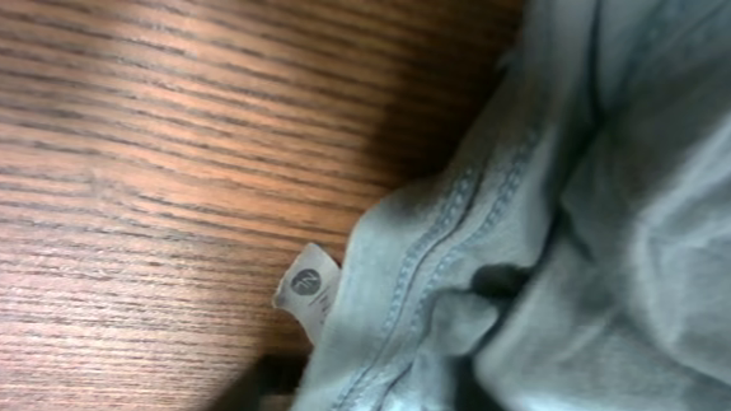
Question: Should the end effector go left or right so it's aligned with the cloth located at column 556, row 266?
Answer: right

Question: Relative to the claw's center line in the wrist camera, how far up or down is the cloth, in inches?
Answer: up: 1.0

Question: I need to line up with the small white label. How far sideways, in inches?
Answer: left: 0.4

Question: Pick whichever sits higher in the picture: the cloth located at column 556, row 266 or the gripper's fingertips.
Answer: the cloth located at column 556, row 266

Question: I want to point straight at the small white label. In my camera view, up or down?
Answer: up

